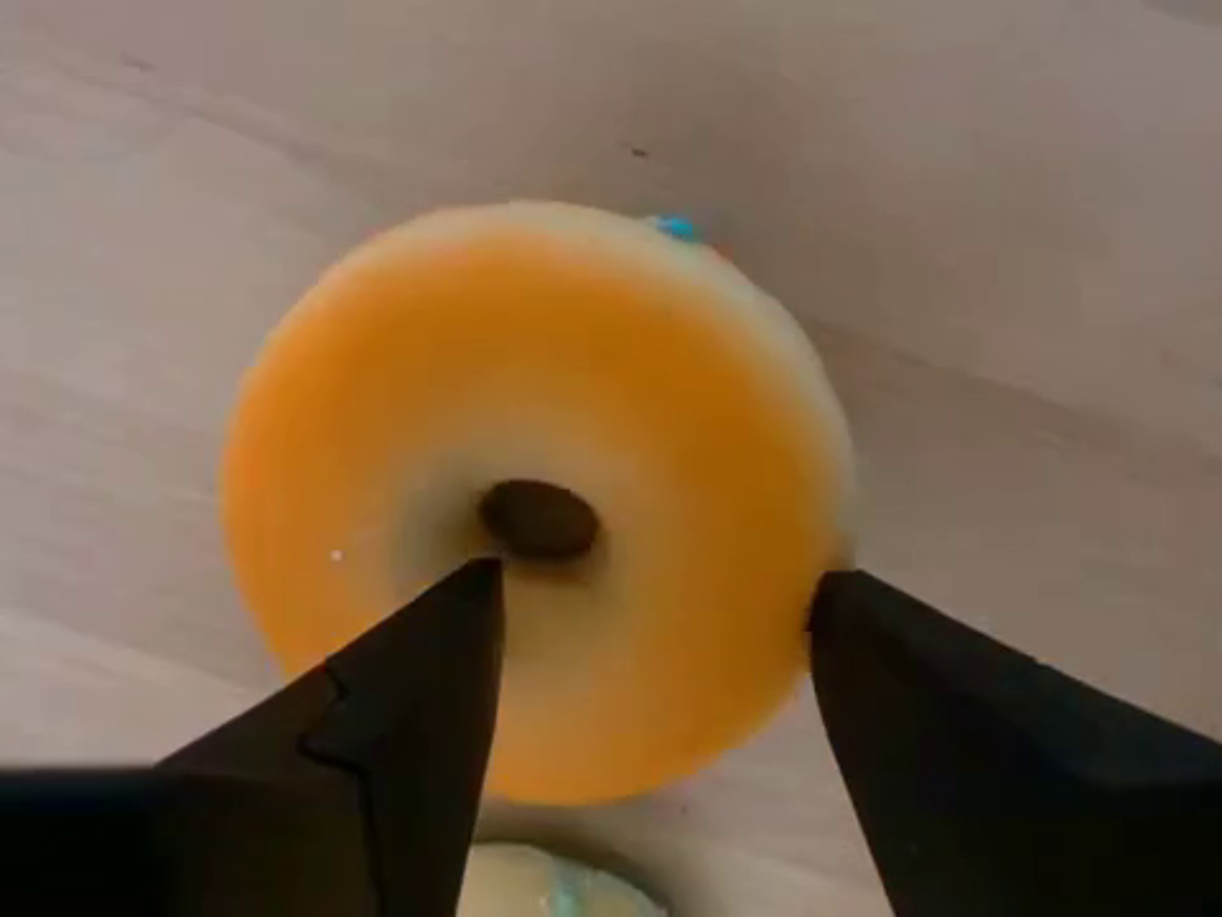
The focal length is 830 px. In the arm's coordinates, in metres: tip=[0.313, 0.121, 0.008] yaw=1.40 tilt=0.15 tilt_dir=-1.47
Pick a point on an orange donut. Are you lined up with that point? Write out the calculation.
Orange donut: pixel (543, 485)
Where the gripper would land: (666, 592)
Offset right in the picture ≈ -0.017 m
Offset up in the picture ≈ 0.015 m
Picture right, in the arm's axes = (cos(yaw), sin(yaw)) = (cos(1.40), sin(1.40)) = (0.170, 0.985)
Picture up, in the arm's axes = (-sin(yaw), cos(yaw)) = (-0.985, 0.170)
Move = offset right * picture right + offset up * picture up = -0.017 * (0.170, 0.985) + 0.015 * (-0.985, 0.170) = (-0.018, -0.014) m
Goal = tip + move = (0.313, 0.121) + (-0.018, -0.014) = (0.295, 0.107) m
Distance to move = sqrt((-0.018)^2 + (-0.014)^2) = 0.023 m
Lined up (within 0.02 m)? 0.023 >= 0.02, so no
